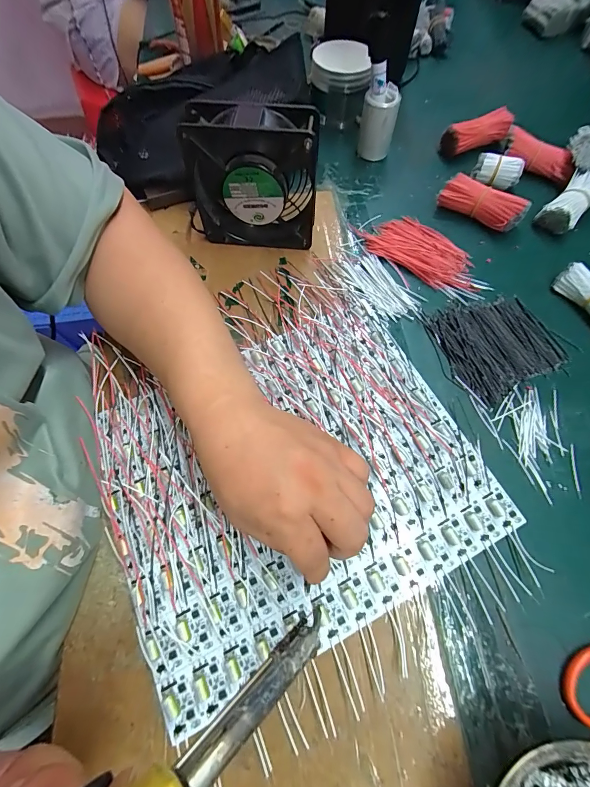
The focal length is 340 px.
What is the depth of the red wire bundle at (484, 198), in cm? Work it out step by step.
Opposite edges: (443, 187), (522, 219)
Real size ≈ 9.9 cm
Size in the image = sqrt((522 - 443)^2 + (219 - 187)^2) = 85 px
Distance = focal length * real size / size in the image = 340 * 9.9 / 85 = 39.6 cm
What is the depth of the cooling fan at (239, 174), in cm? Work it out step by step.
Opposite edges: (248, 101), (248, 246)
Real size ≈ 14.7 cm
Size in the image = 246 - 101 = 145 px
Distance = focal length * real size / size in the image = 340 * 14.7 / 145 = 34.5 cm
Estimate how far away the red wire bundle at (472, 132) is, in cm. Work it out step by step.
Opposite edges: (439, 145), (514, 120)
Real size ≈ 10.3 cm
Size in the image = sqrt((514 - 439)^2 + (145 - 120)^2) = 79 px
Distance = focal length * real size / size in the image = 340 * 10.3 / 79 = 44.3 cm
